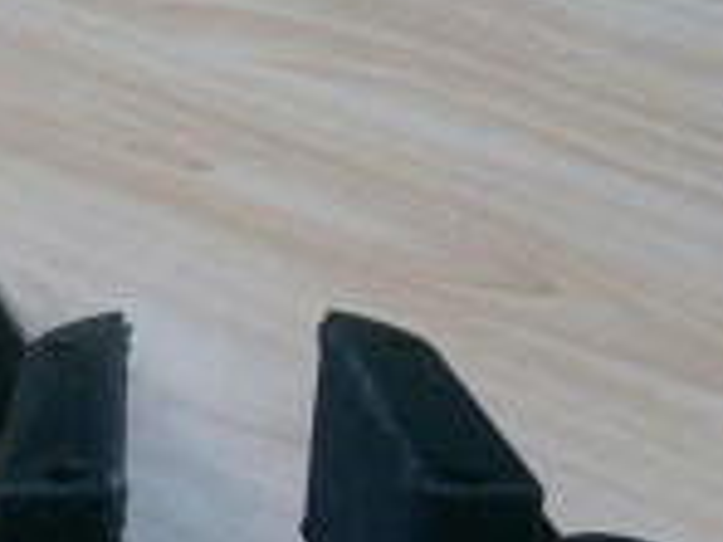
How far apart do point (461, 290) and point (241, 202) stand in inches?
2.53

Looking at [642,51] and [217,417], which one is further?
[642,51]

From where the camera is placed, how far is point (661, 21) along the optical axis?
1.157 ft

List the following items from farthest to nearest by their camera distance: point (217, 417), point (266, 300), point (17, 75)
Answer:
point (17, 75)
point (266, 300)
point (217, 417)

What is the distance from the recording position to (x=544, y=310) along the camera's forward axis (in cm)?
28.0

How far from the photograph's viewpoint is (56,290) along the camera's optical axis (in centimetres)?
27.3

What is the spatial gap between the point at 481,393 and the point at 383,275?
0.135 ft

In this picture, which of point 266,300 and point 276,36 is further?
point 276,36

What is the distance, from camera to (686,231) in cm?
29.9

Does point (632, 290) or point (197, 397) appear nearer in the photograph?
point (197, 397)

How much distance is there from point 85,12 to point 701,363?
8.40 inches

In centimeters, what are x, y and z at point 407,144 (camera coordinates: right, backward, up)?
(1.1, -31.5, 3.5)

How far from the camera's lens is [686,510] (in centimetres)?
24.7

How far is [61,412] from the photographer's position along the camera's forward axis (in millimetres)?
83

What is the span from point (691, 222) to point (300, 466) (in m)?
0.125

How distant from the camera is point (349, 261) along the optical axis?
0.939 ft

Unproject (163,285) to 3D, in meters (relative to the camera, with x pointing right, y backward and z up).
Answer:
(-0.052, -0.277, -0.004)

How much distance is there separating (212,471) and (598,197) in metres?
0.130

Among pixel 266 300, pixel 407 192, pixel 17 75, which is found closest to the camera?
pixel 266 300

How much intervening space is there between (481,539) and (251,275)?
0.208 meters

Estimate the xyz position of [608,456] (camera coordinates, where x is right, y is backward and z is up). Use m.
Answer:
(0.054, -0.254, -0.042)

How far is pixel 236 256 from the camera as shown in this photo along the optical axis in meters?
0.285

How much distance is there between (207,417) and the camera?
252mm
